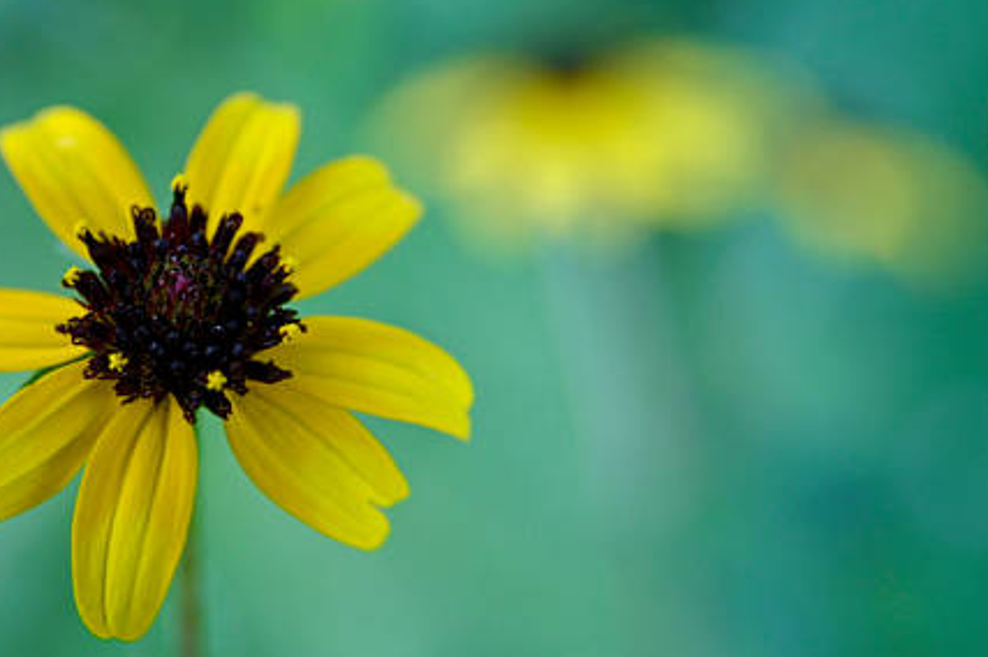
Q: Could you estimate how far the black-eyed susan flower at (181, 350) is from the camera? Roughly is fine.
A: Approx. 9 cm.
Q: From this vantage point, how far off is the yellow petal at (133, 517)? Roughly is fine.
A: Approx. 8 cm.
